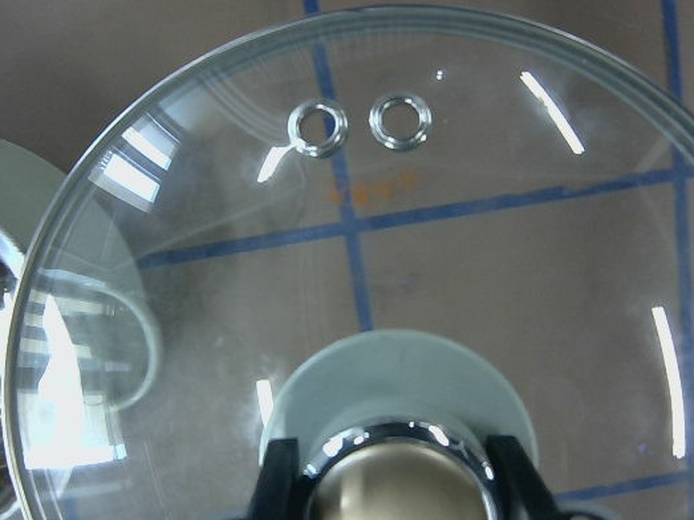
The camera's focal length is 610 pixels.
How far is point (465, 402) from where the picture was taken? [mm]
159 mm
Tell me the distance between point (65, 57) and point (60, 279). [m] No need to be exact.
0.26 m
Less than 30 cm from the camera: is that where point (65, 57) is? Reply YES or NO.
NO
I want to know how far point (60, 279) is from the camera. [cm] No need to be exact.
21 cm
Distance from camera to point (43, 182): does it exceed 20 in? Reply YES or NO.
NO
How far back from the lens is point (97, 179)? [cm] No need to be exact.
20 cm
